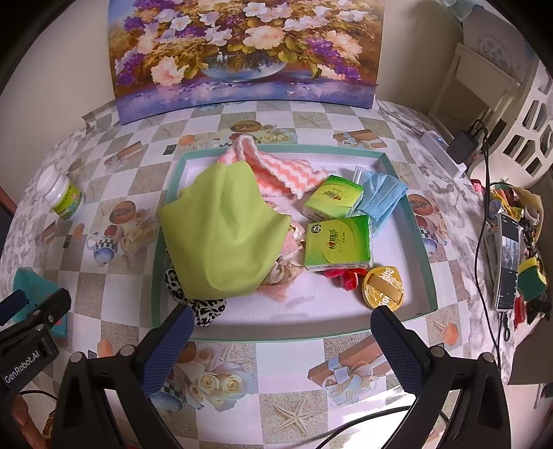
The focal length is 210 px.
(1) The surface at column 259, row 177 and the surface at column 395, row 331: which of them is farther from the lens?
Solution: the surface at column 259, row 177
(2) The surface at column 239, row 159 or the surface at column 169, row 340: which one is farther away from the camera?
Solution: the surface at column 239, row 159
(3) Camera distance of the surface at column 398, row 155? Report lengths in centimeters.
Solution: ~32.2 cm
